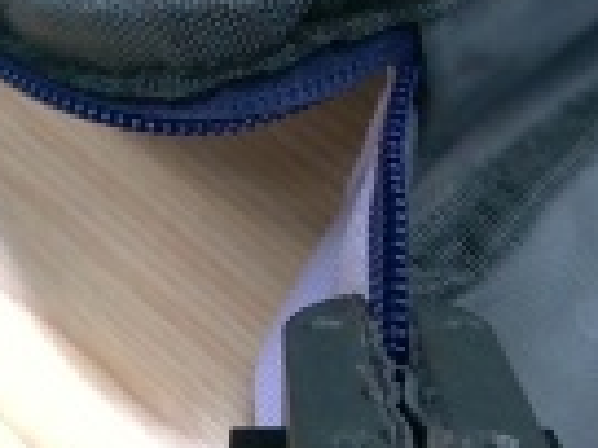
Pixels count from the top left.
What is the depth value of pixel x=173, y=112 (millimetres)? 135
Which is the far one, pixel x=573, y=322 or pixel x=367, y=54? pixel x=573, y=322
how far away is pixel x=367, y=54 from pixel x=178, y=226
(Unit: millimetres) 42
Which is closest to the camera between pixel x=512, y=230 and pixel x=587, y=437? pixel x=587, y=437
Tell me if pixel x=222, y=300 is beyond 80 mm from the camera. yes
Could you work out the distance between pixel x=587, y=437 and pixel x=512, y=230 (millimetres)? 40
